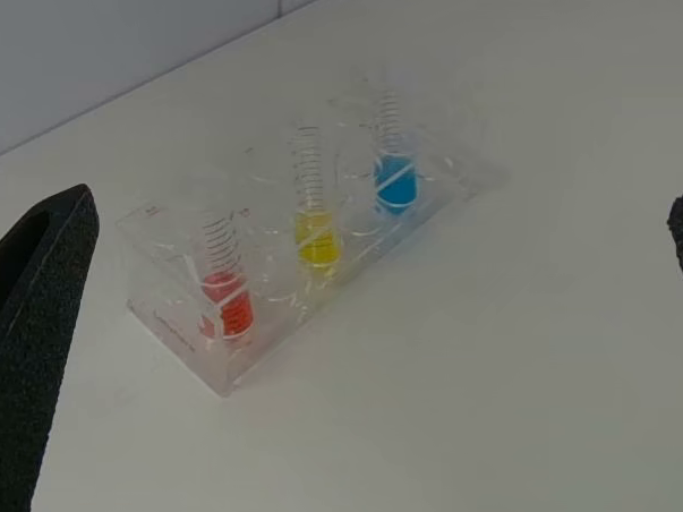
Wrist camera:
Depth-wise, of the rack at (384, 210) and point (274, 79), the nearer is the rack at (384, 210).
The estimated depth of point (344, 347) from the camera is 44.2 cm.
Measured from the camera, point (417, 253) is 49.5 cm away.
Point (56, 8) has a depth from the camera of 48.3 cm.
